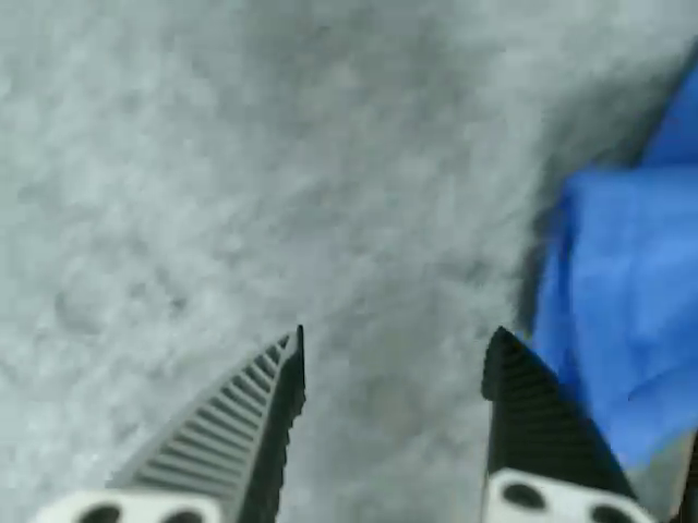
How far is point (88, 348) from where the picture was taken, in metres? 0.196
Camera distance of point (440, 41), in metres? 0.147
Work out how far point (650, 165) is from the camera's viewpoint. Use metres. 0.159
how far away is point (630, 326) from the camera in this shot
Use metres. 0.170
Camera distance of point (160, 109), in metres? 0.158
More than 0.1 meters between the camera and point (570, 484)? no
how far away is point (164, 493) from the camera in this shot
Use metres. 0.076
